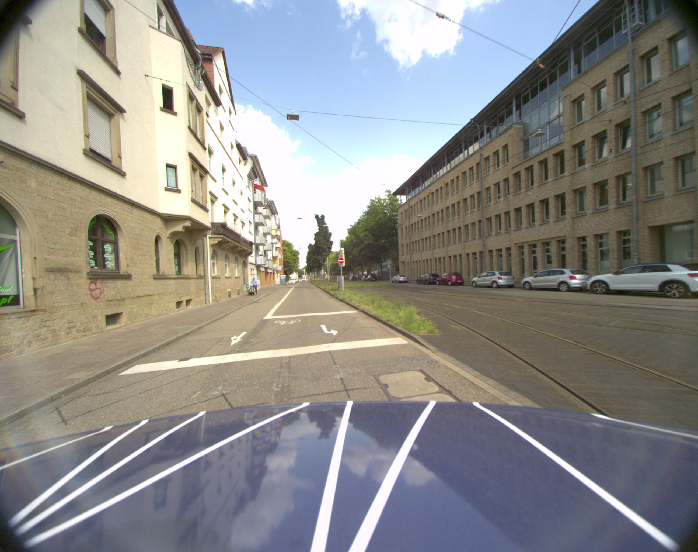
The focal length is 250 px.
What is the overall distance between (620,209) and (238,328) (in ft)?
75.5

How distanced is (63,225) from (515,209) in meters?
29.0

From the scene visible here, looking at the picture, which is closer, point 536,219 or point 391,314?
point 391,314

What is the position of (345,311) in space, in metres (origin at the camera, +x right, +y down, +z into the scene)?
(-0.22, 1.54, 11.73)

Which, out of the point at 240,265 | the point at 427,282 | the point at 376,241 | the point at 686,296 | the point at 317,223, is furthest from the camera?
the point at 376,241

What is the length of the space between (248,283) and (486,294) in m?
23.7

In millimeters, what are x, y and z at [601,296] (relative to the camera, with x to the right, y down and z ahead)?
(12801, 899, 12501)

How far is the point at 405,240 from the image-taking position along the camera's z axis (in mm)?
47631

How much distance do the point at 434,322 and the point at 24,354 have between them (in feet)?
33.6

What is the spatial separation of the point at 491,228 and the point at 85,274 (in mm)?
31000

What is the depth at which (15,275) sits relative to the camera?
5.62m

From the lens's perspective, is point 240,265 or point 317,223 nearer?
point 240,265

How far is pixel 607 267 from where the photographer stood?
16778 millimetres

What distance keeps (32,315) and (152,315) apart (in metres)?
4.52

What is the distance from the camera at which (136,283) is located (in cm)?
928

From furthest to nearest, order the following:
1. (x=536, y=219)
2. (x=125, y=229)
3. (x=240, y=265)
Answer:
(x=240, y=265)
(x=536, y=219)
(x=125, y=229)

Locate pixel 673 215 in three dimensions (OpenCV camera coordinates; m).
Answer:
(17.58, -3.44, 13.34)

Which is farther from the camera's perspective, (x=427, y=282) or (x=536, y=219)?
(x=427, y=282)

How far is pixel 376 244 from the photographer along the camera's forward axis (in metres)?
53.4

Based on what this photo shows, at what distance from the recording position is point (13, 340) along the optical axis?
527 centimetres

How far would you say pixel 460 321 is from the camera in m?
7.82

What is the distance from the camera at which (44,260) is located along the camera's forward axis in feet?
19.6

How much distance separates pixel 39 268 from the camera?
19.3 ft
